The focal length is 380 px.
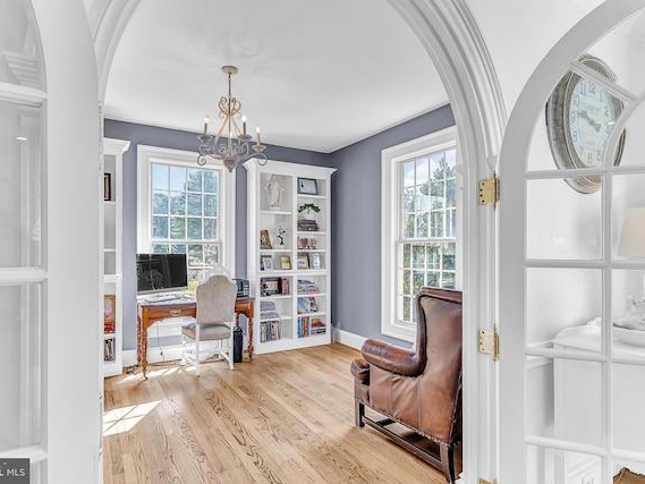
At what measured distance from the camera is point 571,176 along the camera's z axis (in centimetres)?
133

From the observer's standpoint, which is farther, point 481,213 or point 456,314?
point 456,314

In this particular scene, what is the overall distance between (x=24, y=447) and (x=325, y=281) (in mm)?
4709

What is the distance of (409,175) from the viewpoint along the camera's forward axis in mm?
4422

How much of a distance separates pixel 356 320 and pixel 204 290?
2.09 meters

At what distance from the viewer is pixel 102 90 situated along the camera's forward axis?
94 centimetres

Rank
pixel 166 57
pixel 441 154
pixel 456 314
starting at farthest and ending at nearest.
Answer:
1. pixel 441 154
2. pixel 166 57
3. pixel 456 314

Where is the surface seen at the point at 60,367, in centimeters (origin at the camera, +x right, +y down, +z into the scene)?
(-50, 24, 73)

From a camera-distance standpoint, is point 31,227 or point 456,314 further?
point 456,314

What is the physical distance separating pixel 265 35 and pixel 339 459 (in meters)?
2.79

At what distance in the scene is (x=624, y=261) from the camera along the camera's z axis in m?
1.25

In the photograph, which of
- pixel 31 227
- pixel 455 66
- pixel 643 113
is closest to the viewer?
pixel 31 227

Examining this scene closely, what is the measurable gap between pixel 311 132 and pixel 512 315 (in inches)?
146

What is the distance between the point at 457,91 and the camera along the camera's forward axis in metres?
1.56

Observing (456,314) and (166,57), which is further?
(166,57)

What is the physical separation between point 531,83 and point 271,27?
177cm

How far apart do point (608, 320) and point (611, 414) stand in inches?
12.2

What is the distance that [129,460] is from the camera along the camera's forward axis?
2.35 m

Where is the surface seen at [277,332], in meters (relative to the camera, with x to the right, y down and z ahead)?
(-0.59, 1.17, 4.95)

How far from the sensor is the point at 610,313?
4.19ft

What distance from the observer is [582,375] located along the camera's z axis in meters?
1.35

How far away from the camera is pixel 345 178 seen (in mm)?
5313

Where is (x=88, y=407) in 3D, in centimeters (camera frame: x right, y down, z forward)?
(-48, 34, 77)
